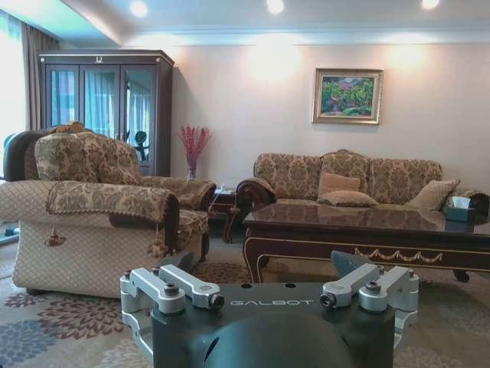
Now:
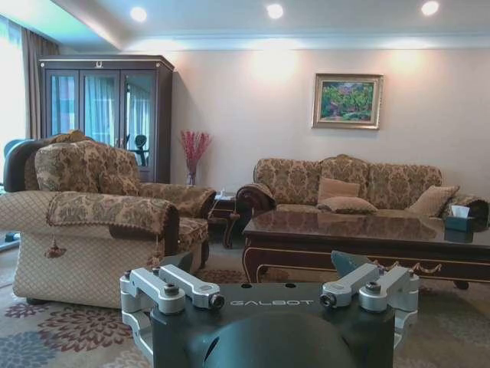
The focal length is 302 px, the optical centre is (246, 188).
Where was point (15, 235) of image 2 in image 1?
[15, 230]
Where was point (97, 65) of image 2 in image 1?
[97, 60]
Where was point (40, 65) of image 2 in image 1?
[40, 60]
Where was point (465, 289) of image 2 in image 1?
[466, 281]
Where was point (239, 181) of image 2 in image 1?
[239, 176]
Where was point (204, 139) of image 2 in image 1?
[205, 135]
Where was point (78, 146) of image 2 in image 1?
[78, 137]
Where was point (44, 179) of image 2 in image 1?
[43, 168]
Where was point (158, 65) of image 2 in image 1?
[158, 60]
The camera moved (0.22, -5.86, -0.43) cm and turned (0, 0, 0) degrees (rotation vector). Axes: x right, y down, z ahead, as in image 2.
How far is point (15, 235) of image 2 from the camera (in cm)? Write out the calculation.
Match in image 1: (15, 230)
Lens distortion: small
With the camera's turn undone = (15, 230) rotated by (0, 0, 0) degrees = (15, 230)
Shift in y = 230 − 235 = -5 px, too small to triangulate
Depth ≈ 296.3 cm
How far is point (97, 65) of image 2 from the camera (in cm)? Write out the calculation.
Match in image 1: (97, 60)
Lens distortion: small
With the camera's turn undone = (97, 60) rotated by (0, 0, 0) degrees = (97, 60)
Shift in y = 60 − 65 = -5 px, too small to triangulate
Depth ≈ 355.0 cm
